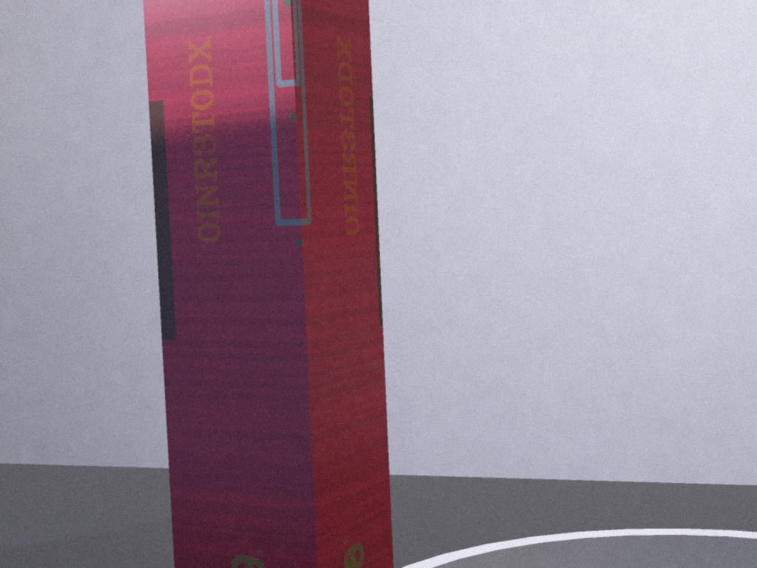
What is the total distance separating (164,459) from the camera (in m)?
3.09

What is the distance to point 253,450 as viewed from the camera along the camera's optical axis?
0.32m

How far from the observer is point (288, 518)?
1.024 feet

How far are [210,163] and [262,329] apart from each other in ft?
0.14

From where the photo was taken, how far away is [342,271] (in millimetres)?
321

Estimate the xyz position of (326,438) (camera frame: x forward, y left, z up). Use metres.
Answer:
(0.313, 0.013, -0.039)

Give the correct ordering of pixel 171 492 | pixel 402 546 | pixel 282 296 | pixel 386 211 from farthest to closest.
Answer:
pixel 386 211 > pixel 402 546 > pixel 171 492 > pixel 282 296

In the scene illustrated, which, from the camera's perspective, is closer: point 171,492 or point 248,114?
point 248,114

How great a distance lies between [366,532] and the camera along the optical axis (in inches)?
13.02

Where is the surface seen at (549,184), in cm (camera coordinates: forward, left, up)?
(263.9, -36.0, 20.9)

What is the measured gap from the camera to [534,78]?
8.643ft

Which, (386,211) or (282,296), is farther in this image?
(386,211)

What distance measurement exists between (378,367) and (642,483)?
23.9cm

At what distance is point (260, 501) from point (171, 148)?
0.09 metres

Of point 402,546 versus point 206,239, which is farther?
point 402,546

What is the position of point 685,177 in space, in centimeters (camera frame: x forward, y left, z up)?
(252.3, -61.8, 21.5)

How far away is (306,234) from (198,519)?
0.08m

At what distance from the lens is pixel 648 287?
8.432 feet

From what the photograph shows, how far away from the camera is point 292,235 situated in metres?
0.30

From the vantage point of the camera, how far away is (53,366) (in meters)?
3.21

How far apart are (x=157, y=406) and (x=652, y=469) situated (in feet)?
3.99

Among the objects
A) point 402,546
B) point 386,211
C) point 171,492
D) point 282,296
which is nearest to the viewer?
point 282,296

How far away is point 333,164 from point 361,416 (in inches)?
2.61
